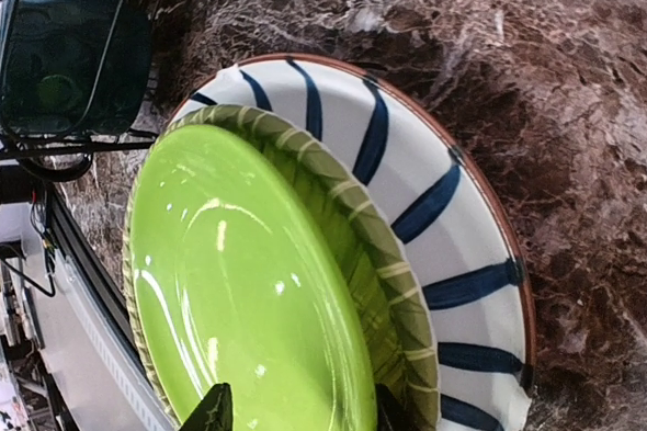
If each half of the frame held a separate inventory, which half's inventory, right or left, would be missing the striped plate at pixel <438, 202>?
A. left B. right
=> A.
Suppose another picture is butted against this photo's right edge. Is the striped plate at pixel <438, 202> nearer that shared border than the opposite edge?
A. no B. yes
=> B.
